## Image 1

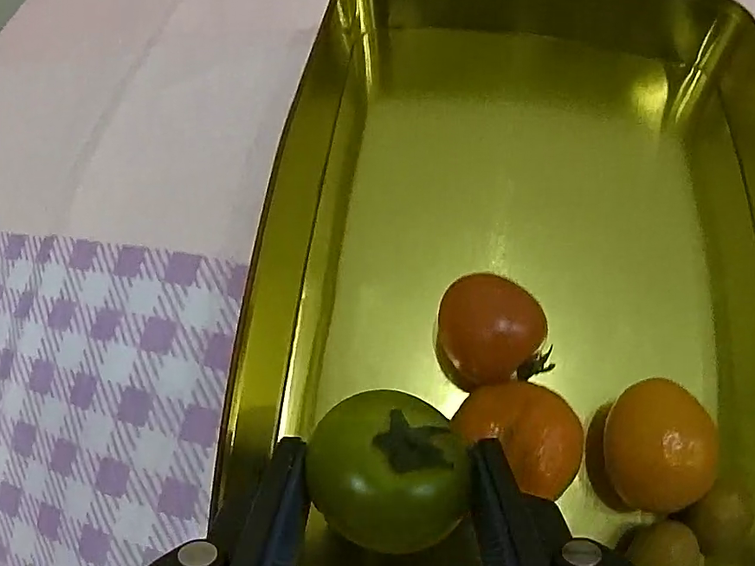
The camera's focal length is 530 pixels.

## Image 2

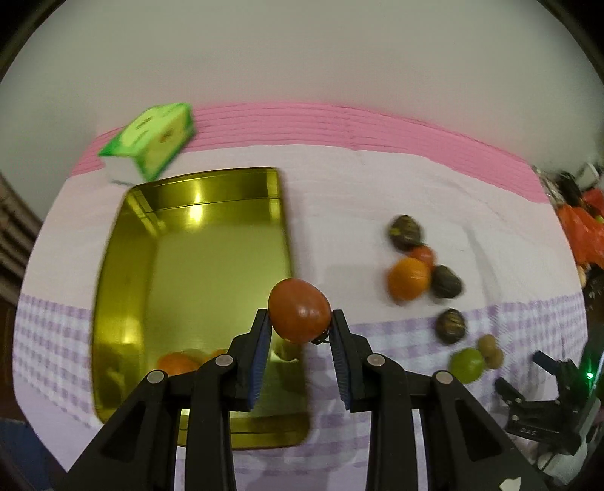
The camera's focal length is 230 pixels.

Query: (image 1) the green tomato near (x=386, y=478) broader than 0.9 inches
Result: yes
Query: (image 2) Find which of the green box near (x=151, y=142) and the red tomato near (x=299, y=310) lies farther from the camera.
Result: the green box
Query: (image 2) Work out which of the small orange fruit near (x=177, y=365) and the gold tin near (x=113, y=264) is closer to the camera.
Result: the small orange fruit
